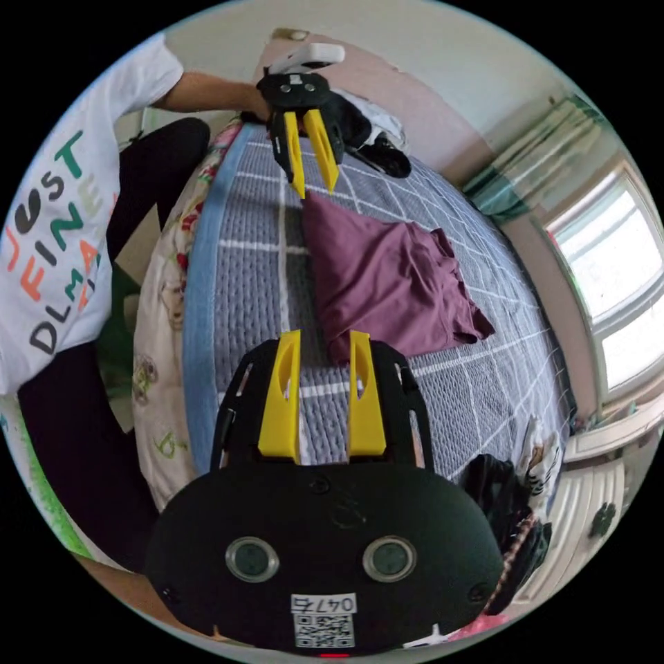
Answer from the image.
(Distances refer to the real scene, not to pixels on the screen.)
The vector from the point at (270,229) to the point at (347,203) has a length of 213 millimetres.
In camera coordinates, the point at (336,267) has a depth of 259 millimetres.
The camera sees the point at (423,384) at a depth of 286 millimetres.
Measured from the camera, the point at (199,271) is 197 millimetres away.
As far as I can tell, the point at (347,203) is 372 millimetres from the camera.
